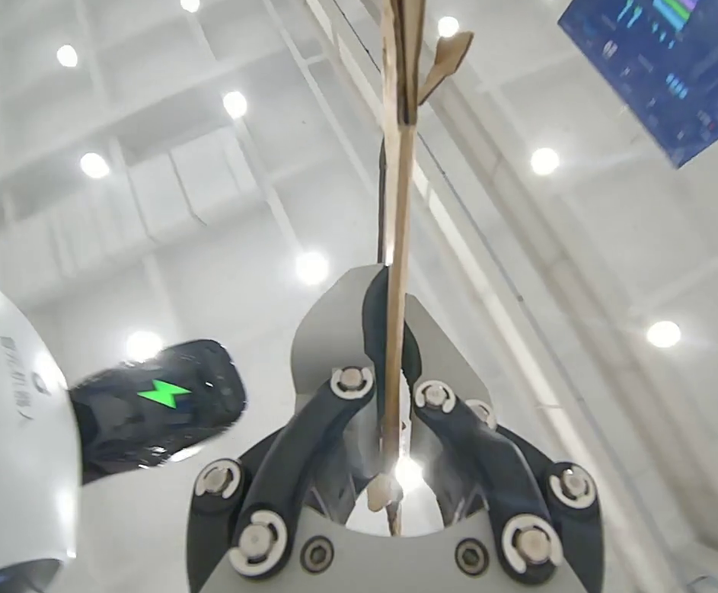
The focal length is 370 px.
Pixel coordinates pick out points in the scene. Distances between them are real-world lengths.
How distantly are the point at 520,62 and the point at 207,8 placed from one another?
485.2 cm

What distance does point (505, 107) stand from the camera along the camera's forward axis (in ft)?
15.709

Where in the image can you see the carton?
(400, 142)

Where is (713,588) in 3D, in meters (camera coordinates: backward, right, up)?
(-3.319, 3.959, -3.284)

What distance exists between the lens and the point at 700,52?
7.348 feet

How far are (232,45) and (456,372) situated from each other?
707.9 centimetres

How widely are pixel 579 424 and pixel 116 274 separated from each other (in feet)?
20.729

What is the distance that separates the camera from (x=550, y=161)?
14.955ft

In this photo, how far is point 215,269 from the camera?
533.1 cm

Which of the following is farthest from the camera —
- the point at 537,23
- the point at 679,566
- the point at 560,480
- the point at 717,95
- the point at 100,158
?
the point at 100,158

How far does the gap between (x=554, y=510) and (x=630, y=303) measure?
517.5 cm

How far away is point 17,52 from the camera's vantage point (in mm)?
5505

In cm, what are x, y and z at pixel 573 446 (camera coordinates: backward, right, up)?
(-386.3, 243.4, -170.3)

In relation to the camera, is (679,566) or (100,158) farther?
(100,158)

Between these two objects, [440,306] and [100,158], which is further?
[100,158]

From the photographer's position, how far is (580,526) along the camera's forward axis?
2.47 inches

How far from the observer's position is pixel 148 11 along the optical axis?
5637mm

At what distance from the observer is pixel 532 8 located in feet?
15.542
